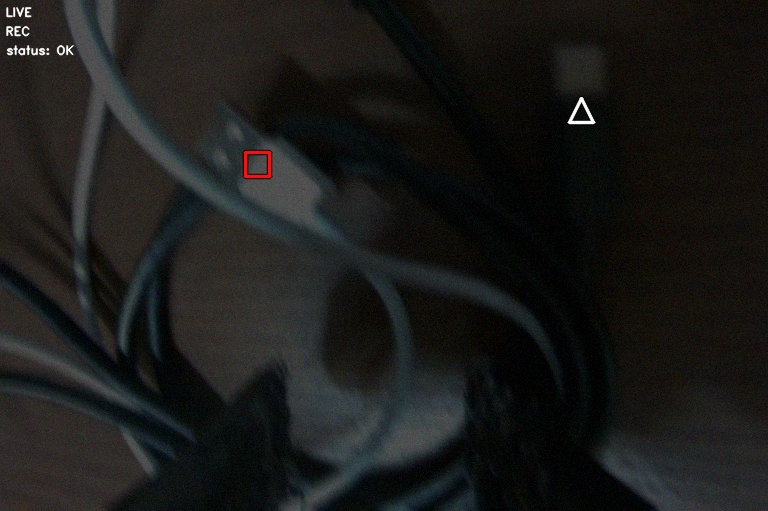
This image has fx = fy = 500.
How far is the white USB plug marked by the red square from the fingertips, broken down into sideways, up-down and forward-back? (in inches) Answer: left by 0.8in, then up by 1.7in, then forward by 0.7in
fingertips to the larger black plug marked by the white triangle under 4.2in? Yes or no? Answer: yes
